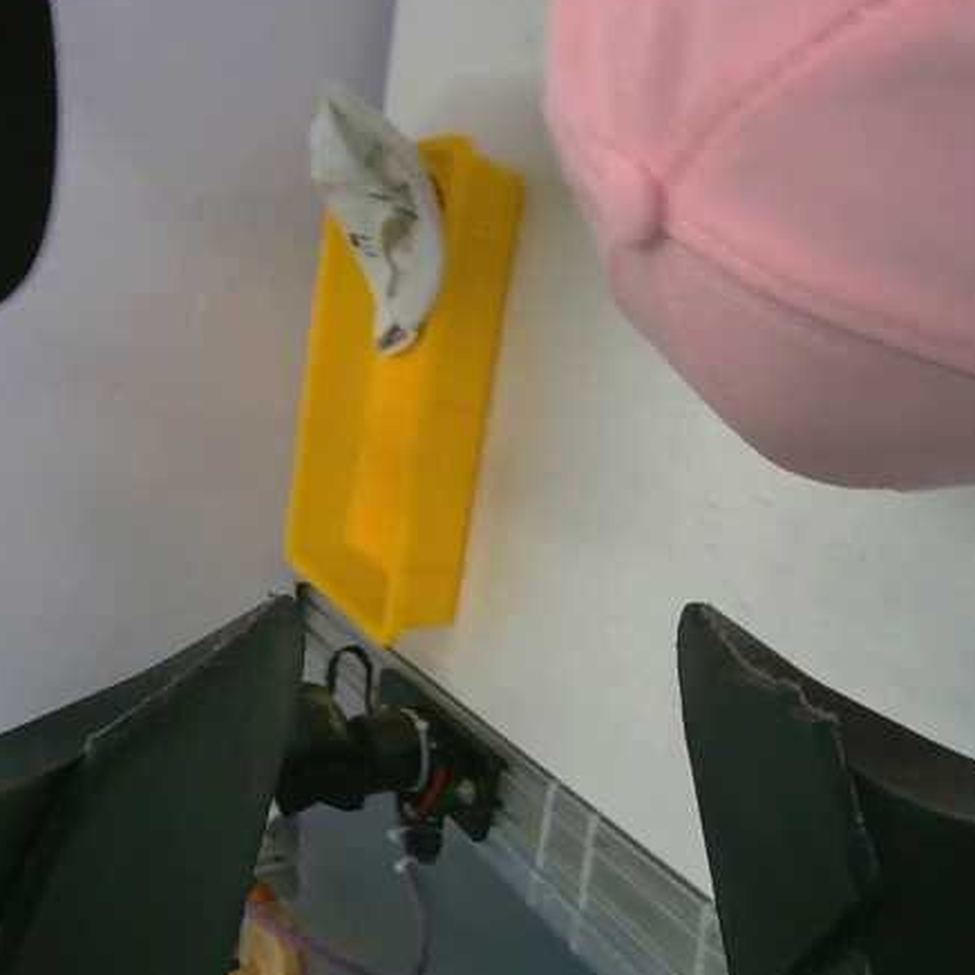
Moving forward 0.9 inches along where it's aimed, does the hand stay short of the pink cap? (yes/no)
Yes.
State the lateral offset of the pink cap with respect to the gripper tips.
Right 2.6 inches.
